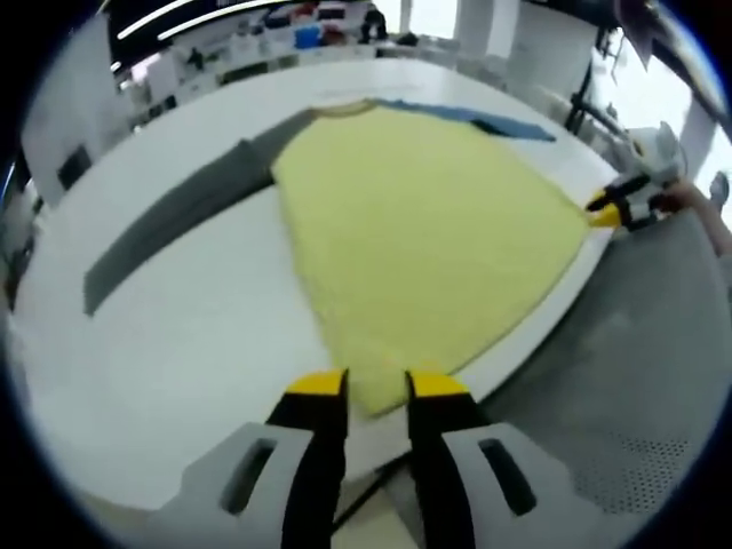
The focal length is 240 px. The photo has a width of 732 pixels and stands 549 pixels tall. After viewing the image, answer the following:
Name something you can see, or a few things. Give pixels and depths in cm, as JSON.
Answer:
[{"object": "yellow garment", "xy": [429, 217], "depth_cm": 21.2}, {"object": "white table", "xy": [184, 331], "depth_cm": 14.5}, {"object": "grey sleeve", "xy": [172, 213], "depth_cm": 21.5}]

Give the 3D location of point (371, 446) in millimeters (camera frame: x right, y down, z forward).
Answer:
(-2, 106, 116)

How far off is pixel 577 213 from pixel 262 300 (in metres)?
0.39

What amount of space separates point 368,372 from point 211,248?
0.581 ft

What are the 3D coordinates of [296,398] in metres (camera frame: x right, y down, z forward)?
(-0.031, 0.051, 0.083)

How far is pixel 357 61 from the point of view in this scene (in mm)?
790

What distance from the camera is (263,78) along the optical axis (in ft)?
2.07

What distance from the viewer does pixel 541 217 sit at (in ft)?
0.76

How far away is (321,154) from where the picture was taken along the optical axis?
0.877 feet

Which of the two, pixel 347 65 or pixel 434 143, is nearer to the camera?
pixel 434 143

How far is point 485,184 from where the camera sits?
0.26m

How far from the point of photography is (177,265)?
0.18 meters

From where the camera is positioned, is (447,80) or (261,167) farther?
(447,80)

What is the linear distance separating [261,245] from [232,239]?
3.4 cm

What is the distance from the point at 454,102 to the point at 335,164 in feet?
1.38

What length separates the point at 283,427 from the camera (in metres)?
0.06

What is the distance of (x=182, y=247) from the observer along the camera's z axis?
190 millimetres

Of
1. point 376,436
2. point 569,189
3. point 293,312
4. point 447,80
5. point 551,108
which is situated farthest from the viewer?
point 551,108
